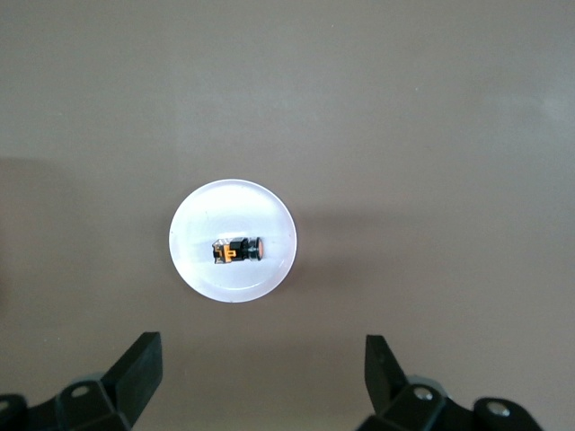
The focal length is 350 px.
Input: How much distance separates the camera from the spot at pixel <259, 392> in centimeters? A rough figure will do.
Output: Seen from the camera, the spot at pixel <259, 392> lies at a depth of 57 cm.
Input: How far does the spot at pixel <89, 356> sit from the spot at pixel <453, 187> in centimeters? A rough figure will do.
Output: Between the spot at pixel <453, 187> and the spot at pixel <89, 356>, the distance is 62 cm.
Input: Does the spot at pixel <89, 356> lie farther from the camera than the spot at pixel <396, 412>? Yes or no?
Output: Yes
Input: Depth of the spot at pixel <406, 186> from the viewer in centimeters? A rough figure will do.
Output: The camera sees the spot at pixel <406, 186> at a depth of 52 cm.
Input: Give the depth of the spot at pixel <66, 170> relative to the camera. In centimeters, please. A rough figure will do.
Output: Looking through the camera, the spot at pixel <66, 170> is about 49 cm away.
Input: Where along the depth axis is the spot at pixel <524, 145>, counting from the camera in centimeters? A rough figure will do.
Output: The spot at pixel <524, 145> is at a depth of 52 cm.
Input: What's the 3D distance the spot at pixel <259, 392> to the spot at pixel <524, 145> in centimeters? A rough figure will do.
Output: As the crow flies, the spot at pixel <259, 392> to the spot at pixel <524, 145> is 57 cm.
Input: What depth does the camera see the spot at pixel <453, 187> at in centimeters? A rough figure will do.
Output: The z-distance from the camera to the spot at pixel <453, 187> is 53 cm.
